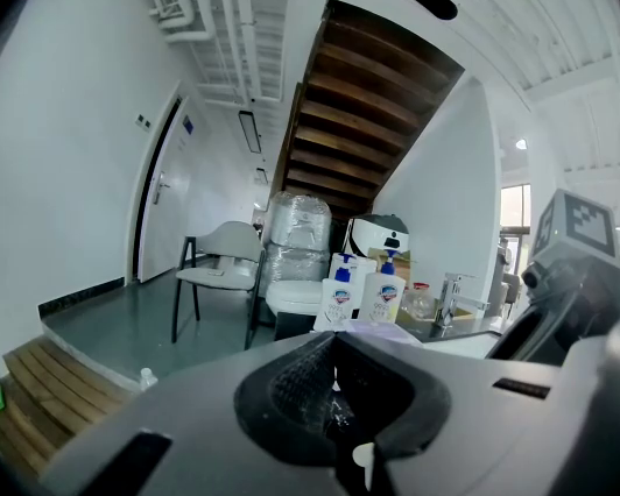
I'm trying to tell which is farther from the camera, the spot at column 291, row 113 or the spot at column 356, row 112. That would be the spot at column 291, row 113.
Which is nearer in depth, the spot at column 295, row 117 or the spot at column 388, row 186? The spot at column 295, row 117 is closer to the camera.
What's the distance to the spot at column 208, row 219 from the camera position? I'd say 2.88 m.
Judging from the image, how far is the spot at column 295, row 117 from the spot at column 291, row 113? The distance is about 0.35 m.
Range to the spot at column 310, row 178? It's 2.16 m away.
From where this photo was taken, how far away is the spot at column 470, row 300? I'd say 0.35 m.
